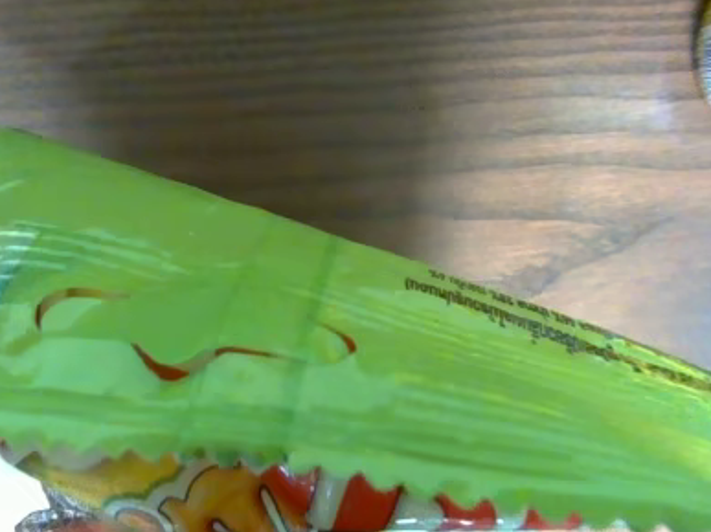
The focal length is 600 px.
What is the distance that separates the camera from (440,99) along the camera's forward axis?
162mm

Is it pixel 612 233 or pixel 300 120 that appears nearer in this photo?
pixel 300 120

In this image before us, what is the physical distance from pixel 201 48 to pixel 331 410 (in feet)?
0.354

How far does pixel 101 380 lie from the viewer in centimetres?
6.6

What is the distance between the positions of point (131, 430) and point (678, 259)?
17.7 cm

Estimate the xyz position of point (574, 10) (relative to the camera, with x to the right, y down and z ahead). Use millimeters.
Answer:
(56, -67, 165)

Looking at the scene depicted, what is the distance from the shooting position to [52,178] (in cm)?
9.2

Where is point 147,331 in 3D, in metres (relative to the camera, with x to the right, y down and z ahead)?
(-0.026, 0.008, 0.073)

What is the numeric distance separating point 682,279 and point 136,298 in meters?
0.173

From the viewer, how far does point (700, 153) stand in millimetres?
184

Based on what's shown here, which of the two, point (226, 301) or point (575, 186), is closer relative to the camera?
point (226, 301)

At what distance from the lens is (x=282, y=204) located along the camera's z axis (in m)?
0.157

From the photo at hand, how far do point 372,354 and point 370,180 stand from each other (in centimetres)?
9.1

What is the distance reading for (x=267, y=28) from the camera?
0.147 metres

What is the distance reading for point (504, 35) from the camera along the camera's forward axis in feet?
0.531

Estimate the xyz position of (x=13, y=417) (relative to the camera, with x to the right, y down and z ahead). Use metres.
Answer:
(-0.038, 0.017, 0.061)

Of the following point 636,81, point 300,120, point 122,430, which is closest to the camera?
point 122,430

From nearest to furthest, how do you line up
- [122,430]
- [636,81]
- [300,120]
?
[122,430] < [300,120] < [636,81]

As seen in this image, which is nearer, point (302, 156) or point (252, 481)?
point (252, 481)

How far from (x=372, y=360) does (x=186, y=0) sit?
108 millimetres

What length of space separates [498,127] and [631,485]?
0.113 metres

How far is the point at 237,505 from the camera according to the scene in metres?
0.069

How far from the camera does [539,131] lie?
17.0cm
